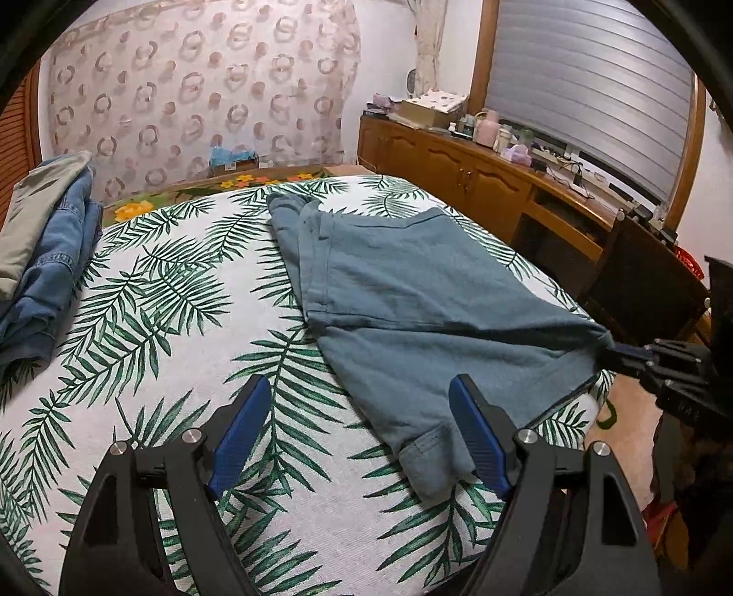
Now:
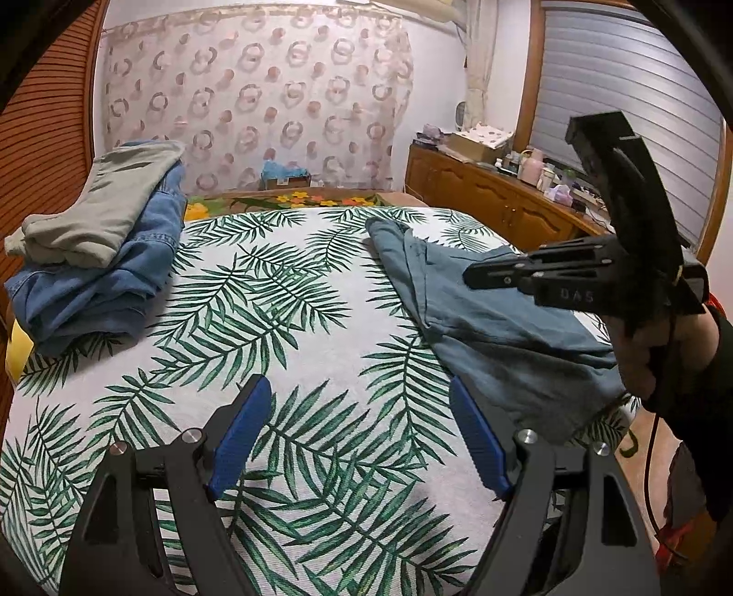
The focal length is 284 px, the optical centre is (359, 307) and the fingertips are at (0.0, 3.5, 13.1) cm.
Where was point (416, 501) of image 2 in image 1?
[276, 533]
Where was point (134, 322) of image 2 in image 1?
[43, 345]
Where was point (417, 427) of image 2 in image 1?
[282, 445]
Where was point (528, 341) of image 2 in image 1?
[446, 322]
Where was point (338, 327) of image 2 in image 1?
[214, 326]
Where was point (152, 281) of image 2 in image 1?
[51, 303]
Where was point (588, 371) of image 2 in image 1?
[536, 354]
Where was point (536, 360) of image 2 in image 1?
[457, 347]
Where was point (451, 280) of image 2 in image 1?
[349, 254]
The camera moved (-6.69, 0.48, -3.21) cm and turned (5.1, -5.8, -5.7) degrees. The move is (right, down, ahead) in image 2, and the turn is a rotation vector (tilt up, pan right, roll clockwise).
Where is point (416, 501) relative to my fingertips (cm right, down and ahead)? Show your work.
Same point in image 1: (276, 533)
Lens distortion: too large to triangulate
Depth by eye ≈ 11.8 cm
Right of the camera ≈ 2.9 cm
Down from the camera ≈ 9.9 cm
Offset = (right, down, depth) - fingertips = (2.9, 9.9, 11.8) - (0.0, 3.5, 13.1) = (2.9, 6.4, -1.3) cm
Between the fingers? no
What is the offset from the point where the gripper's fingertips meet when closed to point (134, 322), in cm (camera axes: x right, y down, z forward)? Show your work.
Same point in image 1: (43, 345)
Lens distortion: too large to triangulate
Depth by eye ≈ 16.7 cm
Right of the camera ≈ -17.3 cm
Down from the camera ≈ 1.1 cm
Offset = (right, down, depth) - fingertips = (-17.3, 1.1, 16.7) - (0.0, 3.5, 13.1) = (-17.3, -2.4, 3.6) cm
Between the fingers? no
